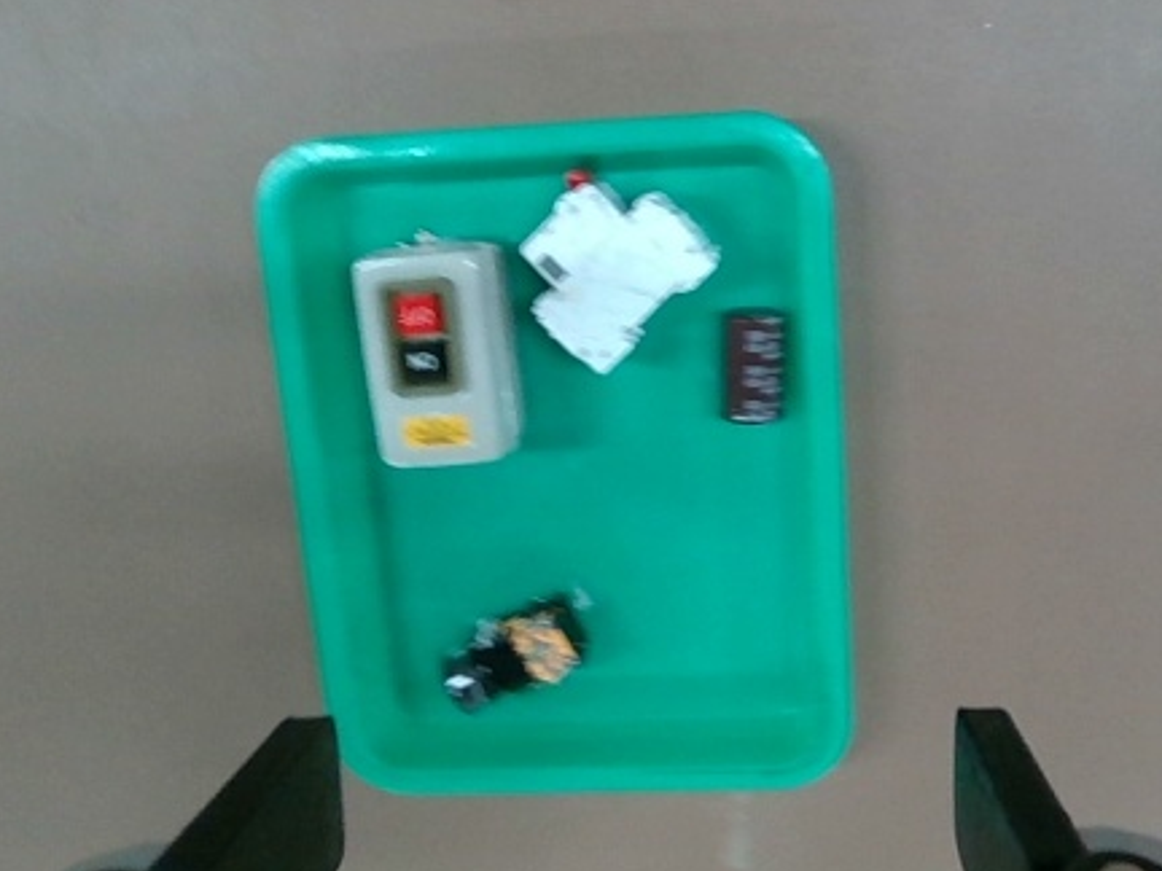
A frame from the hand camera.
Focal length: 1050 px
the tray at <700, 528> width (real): 26.5 cm
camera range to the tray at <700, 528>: 52.3 cm
